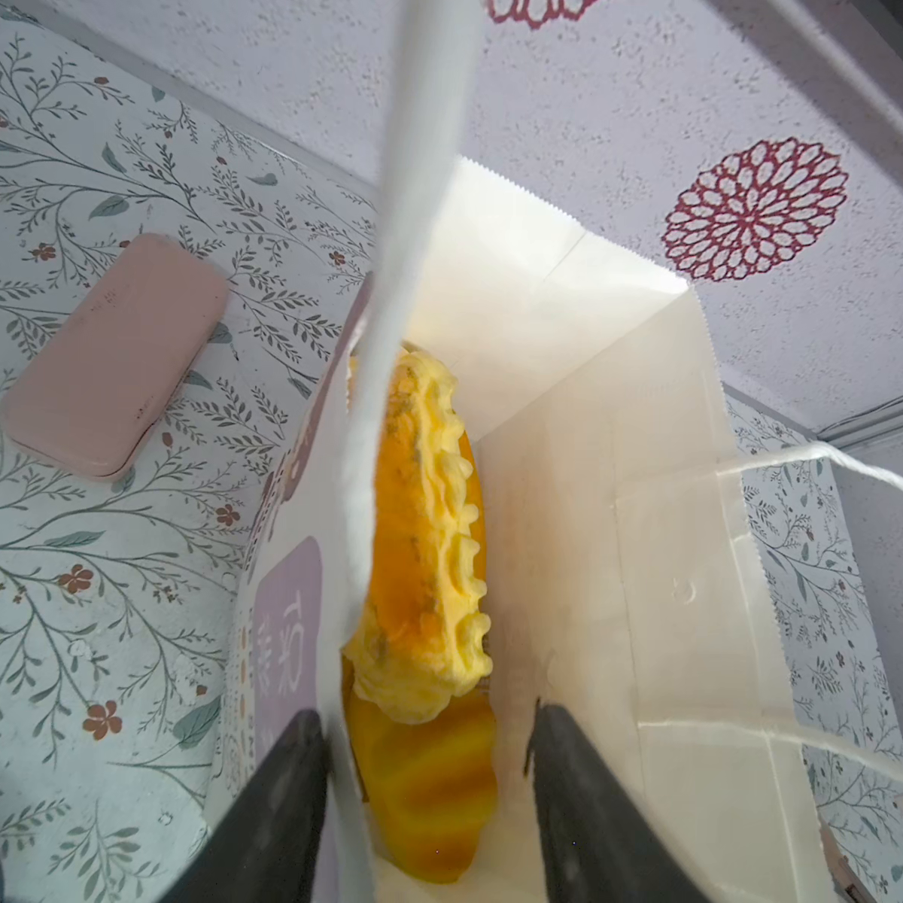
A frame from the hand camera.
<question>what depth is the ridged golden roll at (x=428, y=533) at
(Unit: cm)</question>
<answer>about 19.5 cm</answer>
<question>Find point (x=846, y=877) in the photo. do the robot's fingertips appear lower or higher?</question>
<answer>higher</answer>
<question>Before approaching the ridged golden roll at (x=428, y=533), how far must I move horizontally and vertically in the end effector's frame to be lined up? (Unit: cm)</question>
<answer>0.1 cm left; 2.7 cm down</answer>
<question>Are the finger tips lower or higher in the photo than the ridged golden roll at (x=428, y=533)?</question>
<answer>lower</answer>
